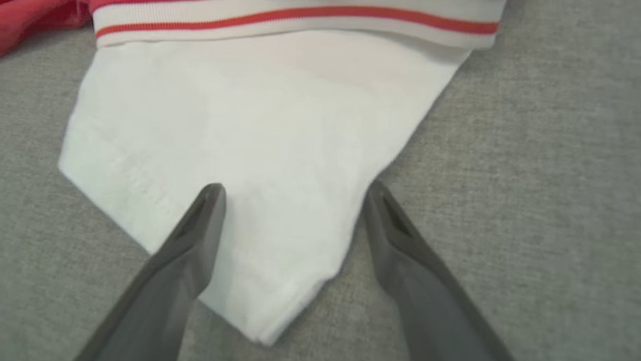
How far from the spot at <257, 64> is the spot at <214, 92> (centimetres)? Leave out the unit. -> 2.0
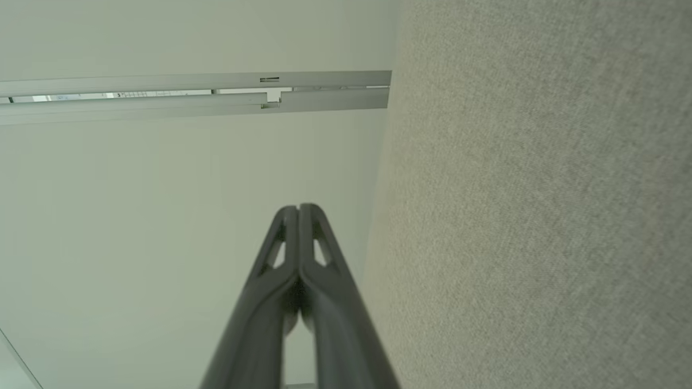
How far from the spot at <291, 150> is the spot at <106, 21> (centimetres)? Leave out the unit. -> 38.8
